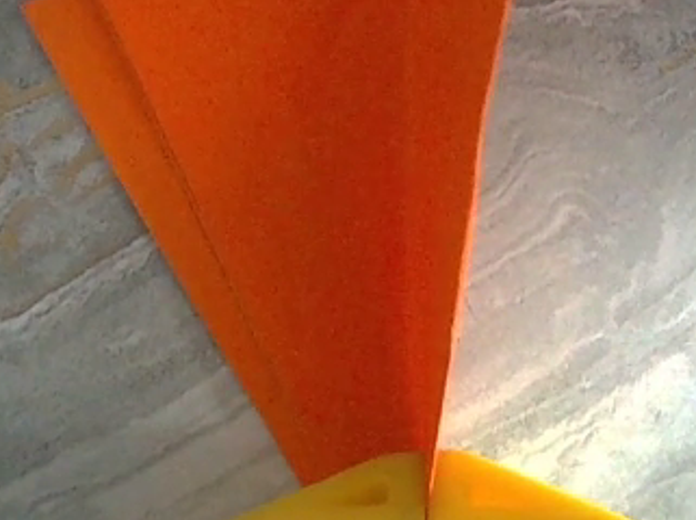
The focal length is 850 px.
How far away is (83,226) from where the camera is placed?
9.2cm

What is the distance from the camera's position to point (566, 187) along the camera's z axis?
3.91 inches

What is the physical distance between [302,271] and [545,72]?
0.04 metres

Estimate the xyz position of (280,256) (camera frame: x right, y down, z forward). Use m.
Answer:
(-0.007, 0.000, 0.094)

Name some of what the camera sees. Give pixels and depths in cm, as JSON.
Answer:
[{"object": "paper plane", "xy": [324, 74], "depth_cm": 9.4}]

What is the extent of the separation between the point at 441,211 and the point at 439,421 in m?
0.02

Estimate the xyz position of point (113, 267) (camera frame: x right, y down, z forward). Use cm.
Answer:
(-2.5, 0.1, 9.2)

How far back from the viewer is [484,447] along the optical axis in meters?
0.10

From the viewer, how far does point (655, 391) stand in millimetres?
102

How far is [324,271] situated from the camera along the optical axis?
9.5cm

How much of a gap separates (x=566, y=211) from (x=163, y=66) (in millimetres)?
49

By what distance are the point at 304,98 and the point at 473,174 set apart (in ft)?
0.07

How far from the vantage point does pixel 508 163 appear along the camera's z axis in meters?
0.10

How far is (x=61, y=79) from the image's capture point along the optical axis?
91 mm

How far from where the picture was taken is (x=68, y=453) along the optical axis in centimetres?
9.3
